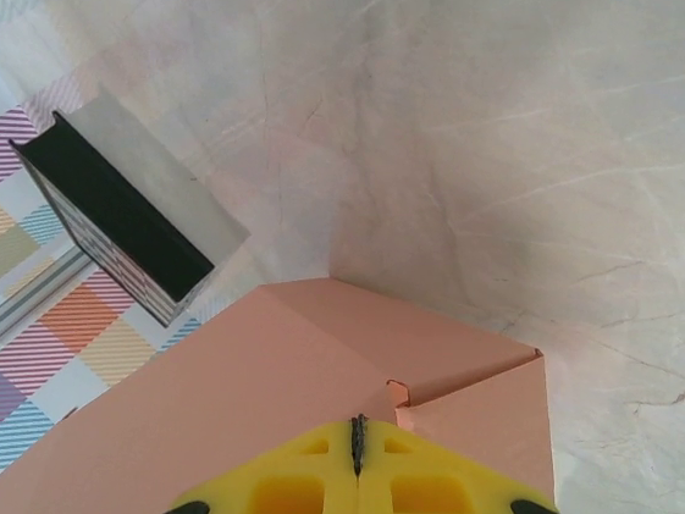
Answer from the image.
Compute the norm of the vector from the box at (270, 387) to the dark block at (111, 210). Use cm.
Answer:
Around 30 cm.
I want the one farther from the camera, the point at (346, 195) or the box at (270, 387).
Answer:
The point at (346, 195).
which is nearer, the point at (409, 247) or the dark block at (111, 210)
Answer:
The point at (409, 247).
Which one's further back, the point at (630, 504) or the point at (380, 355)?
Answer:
The point at (630, 504).
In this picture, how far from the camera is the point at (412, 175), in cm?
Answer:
Around 15 cm.
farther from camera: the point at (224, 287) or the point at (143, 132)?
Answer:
The point at (224, 287).
